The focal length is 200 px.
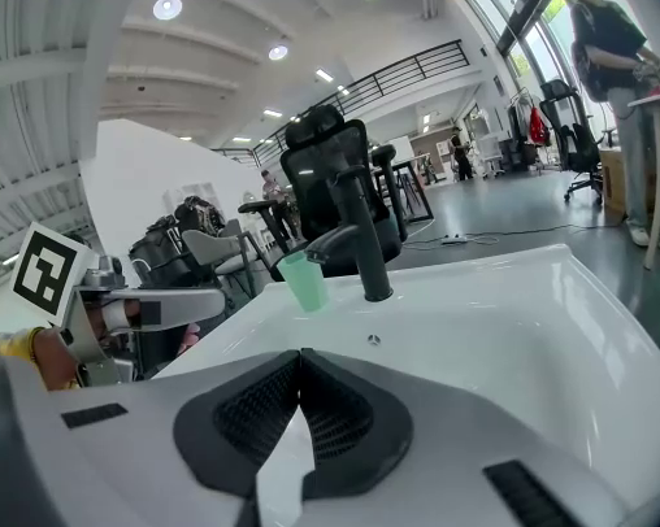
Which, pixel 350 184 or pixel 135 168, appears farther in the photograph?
pixel 135 168

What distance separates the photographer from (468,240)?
150.7cm

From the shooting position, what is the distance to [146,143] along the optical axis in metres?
2.15

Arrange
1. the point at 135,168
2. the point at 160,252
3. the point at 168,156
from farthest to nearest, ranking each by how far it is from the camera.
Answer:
1. the point at 168,156
2. the point at 135,168
3. the point at 160,252

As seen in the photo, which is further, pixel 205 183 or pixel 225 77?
pixel 225 77

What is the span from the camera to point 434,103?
13.059 ft

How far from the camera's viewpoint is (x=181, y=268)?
5.461 feet

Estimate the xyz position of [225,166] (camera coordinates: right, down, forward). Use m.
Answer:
(-2.464, -2.332, 3.960)

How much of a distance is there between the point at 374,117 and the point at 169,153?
4.92 m

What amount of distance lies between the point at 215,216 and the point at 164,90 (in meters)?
4.84

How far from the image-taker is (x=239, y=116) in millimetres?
5037

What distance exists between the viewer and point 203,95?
395.4 centimetres

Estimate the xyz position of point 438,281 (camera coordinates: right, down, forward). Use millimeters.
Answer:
(158, 26, 274)

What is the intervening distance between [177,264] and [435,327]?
2220 millimetres

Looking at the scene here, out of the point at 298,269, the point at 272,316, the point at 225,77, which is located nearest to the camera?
the point at 298,269

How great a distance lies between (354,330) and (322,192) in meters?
0.89

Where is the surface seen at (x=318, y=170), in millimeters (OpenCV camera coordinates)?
(-51, -504, 998)

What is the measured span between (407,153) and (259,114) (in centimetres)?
583.7

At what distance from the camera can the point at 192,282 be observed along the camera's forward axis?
1.66m

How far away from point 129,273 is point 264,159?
5703 mm

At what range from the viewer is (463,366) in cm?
15.5

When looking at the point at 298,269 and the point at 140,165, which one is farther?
the point at 140,165

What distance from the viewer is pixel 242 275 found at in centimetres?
208.4
